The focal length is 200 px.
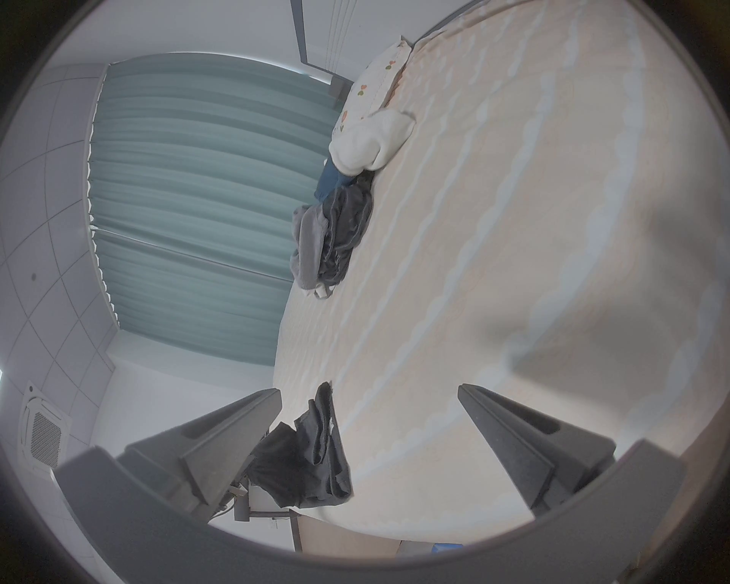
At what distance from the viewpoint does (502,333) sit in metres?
0.11

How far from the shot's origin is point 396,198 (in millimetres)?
286

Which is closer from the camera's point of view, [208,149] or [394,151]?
[394,151]

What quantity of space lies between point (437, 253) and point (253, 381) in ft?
10.06

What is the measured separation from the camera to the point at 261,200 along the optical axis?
55.37 inches

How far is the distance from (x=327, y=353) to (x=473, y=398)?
1.162ft

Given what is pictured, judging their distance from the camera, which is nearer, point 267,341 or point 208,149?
point 208,149

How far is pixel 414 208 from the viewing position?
234mm

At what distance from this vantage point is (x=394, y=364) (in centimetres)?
20.3

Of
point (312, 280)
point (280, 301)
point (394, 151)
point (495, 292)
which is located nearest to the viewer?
point (495, 292)

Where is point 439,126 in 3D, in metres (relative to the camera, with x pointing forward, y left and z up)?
(0.215, -0.105, 0.233)

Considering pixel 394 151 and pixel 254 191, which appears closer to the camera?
pixel 394 151

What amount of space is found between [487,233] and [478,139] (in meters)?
0.11

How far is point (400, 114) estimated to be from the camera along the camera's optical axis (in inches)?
10.89

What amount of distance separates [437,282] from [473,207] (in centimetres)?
7.5

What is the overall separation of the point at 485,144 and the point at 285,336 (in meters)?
1.26

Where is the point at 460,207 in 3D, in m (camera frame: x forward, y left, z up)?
(0.165, -0.090, 0.080)

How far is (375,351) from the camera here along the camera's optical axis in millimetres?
242

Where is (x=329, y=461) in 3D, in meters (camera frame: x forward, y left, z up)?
(0.248, 0.054, -0.263)

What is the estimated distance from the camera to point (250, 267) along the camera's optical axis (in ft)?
5.72

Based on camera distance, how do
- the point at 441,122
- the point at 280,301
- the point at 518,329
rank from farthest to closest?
the point at 280,301
the point at 441,122
the point at 518,329

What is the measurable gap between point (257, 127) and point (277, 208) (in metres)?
0.66

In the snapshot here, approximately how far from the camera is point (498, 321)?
11.4 centimetres
